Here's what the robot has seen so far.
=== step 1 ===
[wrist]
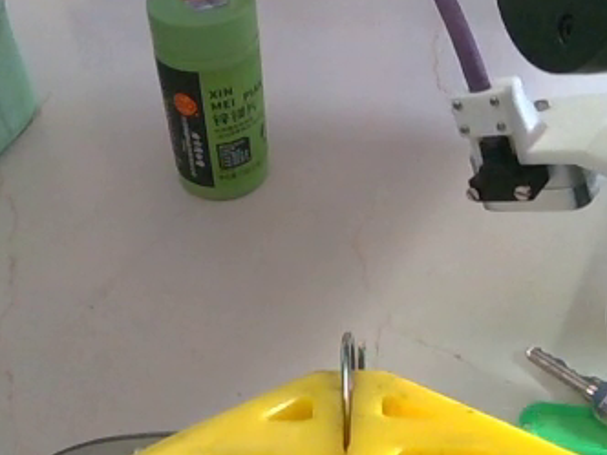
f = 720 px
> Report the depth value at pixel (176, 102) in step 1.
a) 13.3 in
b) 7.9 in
a)
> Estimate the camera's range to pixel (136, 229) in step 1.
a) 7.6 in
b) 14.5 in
b)
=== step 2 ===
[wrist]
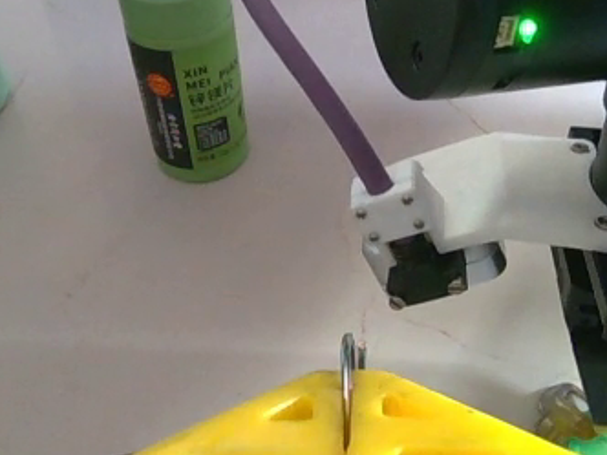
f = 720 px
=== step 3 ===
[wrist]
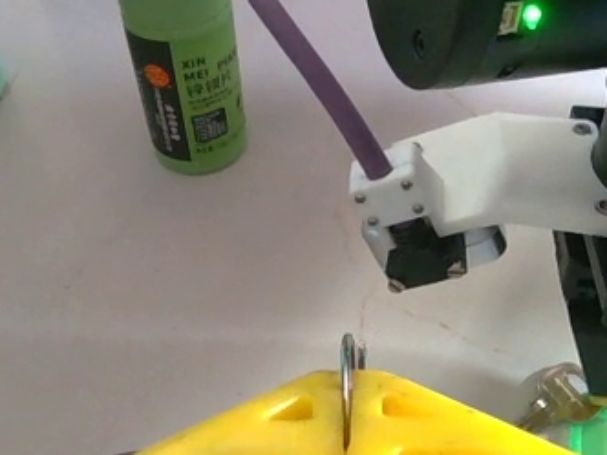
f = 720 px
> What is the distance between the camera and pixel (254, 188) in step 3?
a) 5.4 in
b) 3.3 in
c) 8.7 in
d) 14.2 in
d)
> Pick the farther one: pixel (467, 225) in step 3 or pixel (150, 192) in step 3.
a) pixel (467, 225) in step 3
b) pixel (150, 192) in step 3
b)
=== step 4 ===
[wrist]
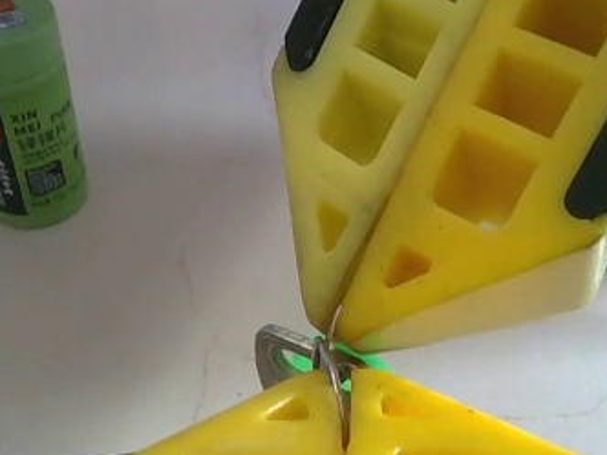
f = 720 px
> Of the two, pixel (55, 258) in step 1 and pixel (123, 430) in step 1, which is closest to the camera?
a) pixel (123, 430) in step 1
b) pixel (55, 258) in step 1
a)
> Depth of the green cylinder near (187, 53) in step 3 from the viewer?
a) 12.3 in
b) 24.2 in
a)
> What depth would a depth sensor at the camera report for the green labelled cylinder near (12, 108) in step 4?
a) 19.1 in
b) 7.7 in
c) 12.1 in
c)
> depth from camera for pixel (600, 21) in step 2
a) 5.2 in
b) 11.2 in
a)
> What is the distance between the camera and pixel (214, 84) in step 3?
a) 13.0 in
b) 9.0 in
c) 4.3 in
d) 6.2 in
a)
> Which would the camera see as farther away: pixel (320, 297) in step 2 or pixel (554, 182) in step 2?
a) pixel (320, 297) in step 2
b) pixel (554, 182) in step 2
a)
